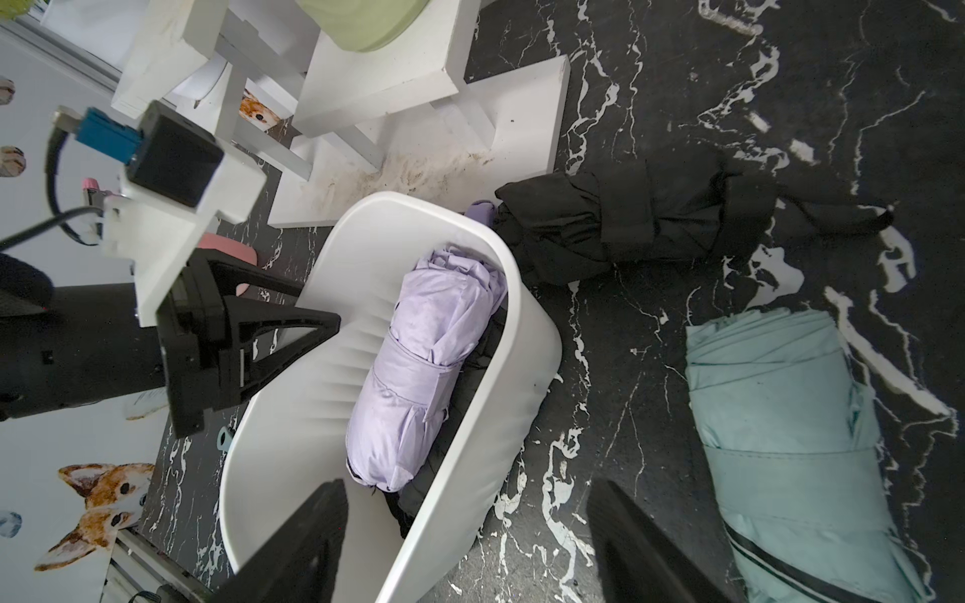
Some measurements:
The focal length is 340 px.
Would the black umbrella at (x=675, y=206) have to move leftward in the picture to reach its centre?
Yes.

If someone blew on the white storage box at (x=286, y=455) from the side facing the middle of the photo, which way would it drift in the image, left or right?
Left.

